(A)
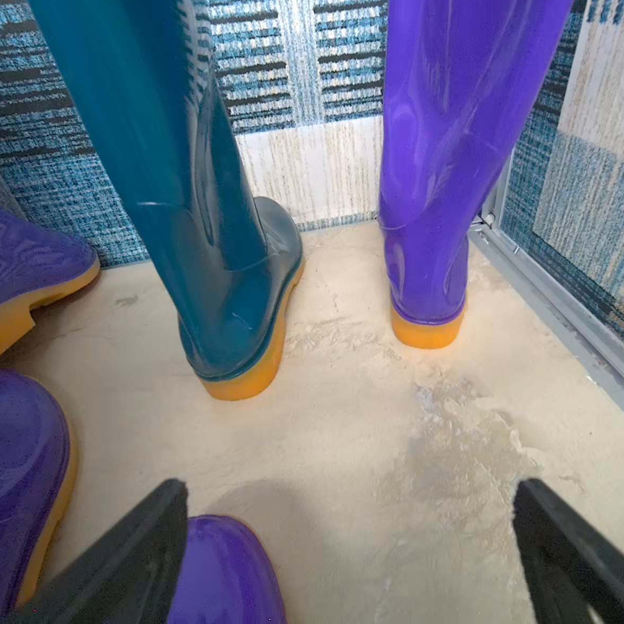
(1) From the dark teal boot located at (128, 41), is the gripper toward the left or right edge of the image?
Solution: right
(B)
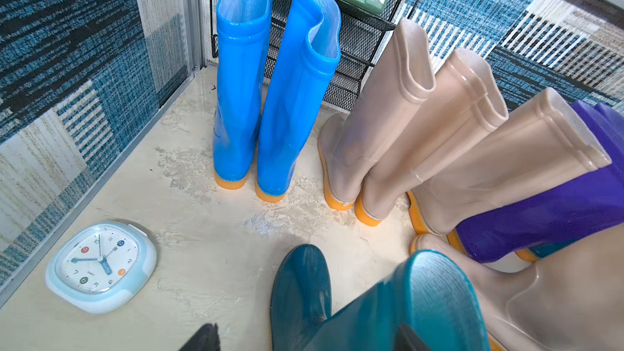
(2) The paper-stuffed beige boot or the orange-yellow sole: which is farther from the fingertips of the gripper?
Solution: the orange-yellow sole
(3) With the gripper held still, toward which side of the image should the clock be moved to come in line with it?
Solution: right
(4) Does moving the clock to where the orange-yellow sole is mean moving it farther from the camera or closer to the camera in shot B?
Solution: farther
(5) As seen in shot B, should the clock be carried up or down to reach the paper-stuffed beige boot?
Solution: up
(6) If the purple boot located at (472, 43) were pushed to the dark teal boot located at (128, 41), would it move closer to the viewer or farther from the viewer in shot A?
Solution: closer
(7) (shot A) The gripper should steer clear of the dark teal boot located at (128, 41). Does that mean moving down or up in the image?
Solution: down
